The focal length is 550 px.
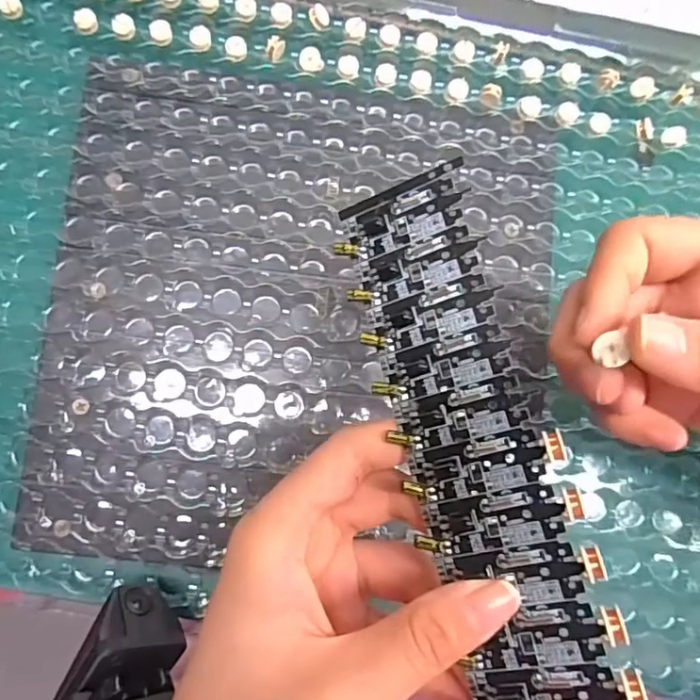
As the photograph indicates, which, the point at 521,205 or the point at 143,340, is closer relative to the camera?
the point at 143,340

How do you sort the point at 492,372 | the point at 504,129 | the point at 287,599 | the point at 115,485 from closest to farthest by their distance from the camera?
the point at 287,599
the point at 492,372
the point at 115,485
the point at 504,129

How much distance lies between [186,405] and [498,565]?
144 mm

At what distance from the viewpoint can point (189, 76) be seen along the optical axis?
10.28 inches

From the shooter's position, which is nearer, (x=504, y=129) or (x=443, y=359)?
(x=443, y=359)

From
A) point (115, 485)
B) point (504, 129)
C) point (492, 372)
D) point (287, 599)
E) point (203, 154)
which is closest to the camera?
point (287, 599)

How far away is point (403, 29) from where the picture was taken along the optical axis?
28.5 centimetres

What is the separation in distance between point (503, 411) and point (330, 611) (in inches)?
3.27

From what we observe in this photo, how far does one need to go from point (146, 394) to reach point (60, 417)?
3.8cm

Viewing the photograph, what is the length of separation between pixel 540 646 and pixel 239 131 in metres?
0.24

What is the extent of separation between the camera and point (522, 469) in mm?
160

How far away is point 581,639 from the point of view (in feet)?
0.49

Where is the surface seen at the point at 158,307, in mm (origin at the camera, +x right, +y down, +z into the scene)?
(-88, -18, 243)

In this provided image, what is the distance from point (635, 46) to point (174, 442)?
294 mm

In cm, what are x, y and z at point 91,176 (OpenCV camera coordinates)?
(-12.0, -7.9, 24.7)

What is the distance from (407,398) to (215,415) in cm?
10.2

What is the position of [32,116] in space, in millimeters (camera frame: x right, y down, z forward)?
(-148, -107, 246)

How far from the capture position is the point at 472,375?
168 millimetres

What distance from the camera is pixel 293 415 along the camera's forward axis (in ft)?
0.80

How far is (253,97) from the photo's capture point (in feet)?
0.87

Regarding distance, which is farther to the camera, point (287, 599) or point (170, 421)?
point (170, 421)

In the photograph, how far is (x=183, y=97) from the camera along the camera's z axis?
0.848ft

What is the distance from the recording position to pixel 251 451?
238mm
